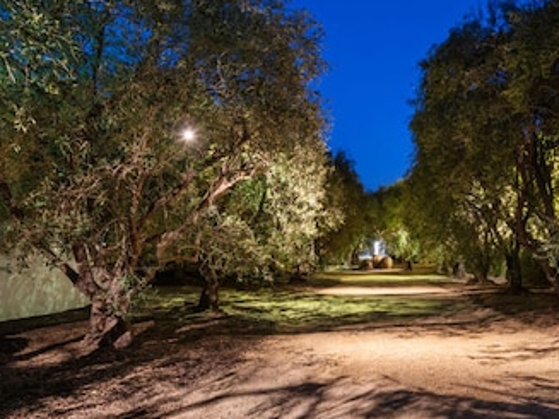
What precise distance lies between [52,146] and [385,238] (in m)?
54.1

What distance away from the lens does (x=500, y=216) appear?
20.9 meters

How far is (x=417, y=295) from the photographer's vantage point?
26.0m

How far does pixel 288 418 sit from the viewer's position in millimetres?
7121

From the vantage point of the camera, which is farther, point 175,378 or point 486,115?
point 486,115

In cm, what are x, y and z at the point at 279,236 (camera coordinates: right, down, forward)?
(8, 92, 1864)

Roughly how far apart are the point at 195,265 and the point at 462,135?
38.3 ft

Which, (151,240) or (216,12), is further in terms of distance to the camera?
(151,240)

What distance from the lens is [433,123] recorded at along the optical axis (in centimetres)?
1577

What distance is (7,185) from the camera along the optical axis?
37.1 feet

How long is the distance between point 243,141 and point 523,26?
666 cm

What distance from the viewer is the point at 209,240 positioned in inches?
556

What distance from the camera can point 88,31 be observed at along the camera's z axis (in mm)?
10631

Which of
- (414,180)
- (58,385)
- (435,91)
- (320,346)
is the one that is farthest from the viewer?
(414,180)

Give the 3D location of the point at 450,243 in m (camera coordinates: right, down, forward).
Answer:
(9.77, 1.96, 29.78)

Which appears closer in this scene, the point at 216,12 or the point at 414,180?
the point at 216,12

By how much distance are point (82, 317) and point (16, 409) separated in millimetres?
9525

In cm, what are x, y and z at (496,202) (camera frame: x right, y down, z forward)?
(884, -28, 2091)

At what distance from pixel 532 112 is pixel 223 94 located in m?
8.52

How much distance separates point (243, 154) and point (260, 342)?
14.7ft

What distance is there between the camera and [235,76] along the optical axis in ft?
37.9

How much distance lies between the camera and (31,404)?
870cm

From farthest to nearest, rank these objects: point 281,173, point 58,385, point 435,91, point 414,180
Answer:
point 414,180
point 281,173
point 435,91
point 58,385
